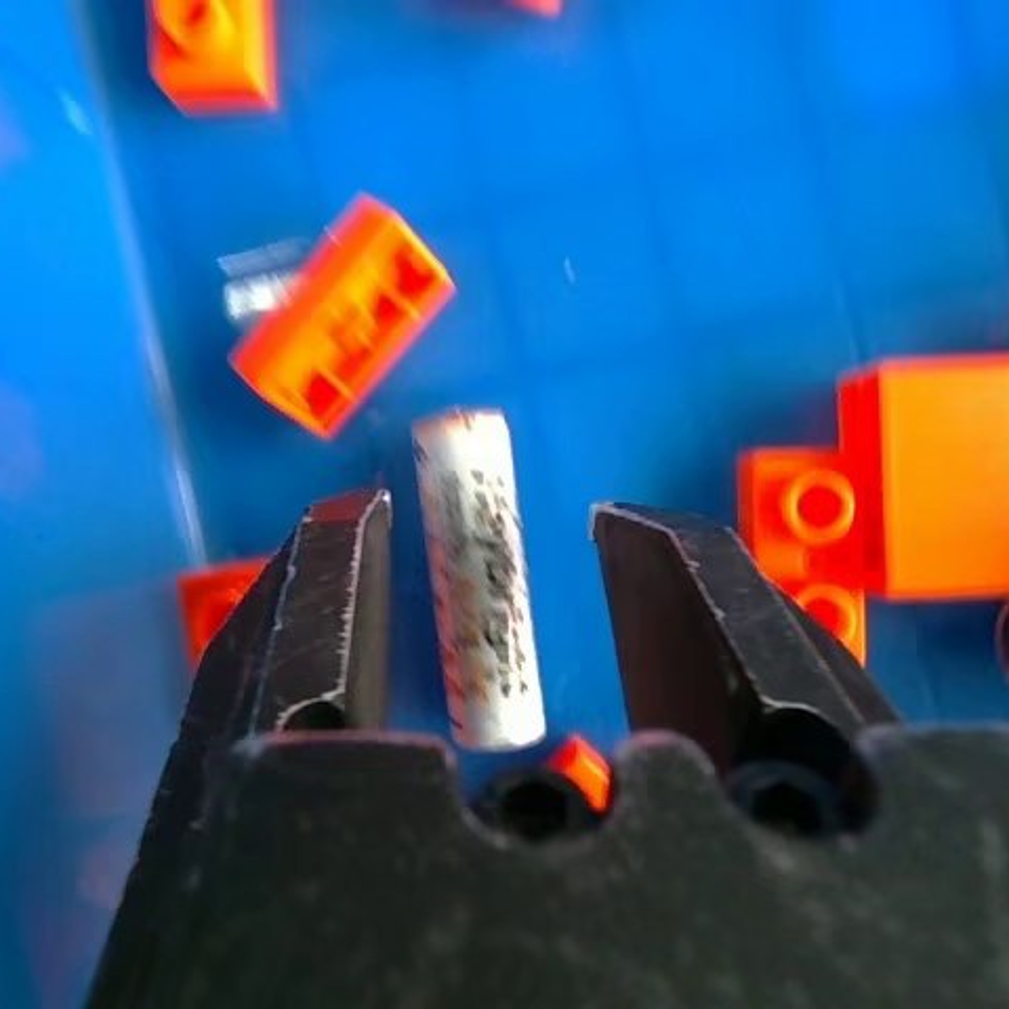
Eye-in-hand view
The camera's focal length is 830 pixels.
Q1. I'm curious how wide the battery at (x=461, y=446) is. [inches] Tell me briefly.
A1. The battery at (x=461, y=446): about 0.6 inches.

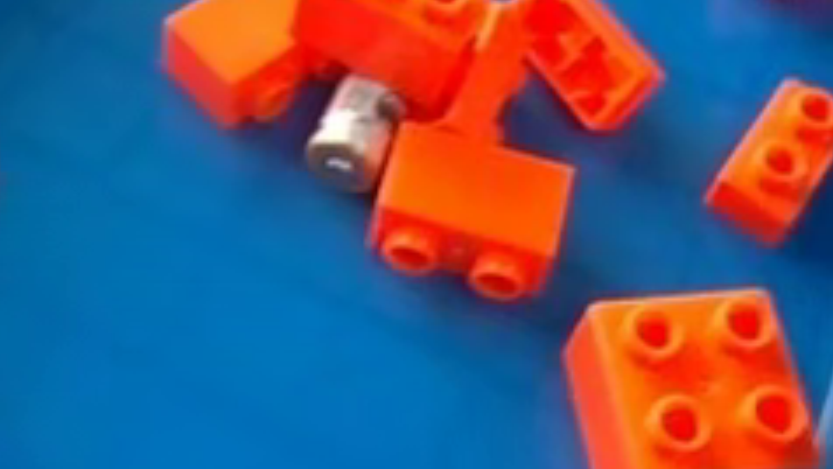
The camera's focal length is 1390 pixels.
Q2. I'm curious how wide the orange brick at (x=768, y=183) is. [inches] Tell me briefly.
A2. The orange brick at (x=768, y=183): about 0.6 inches.

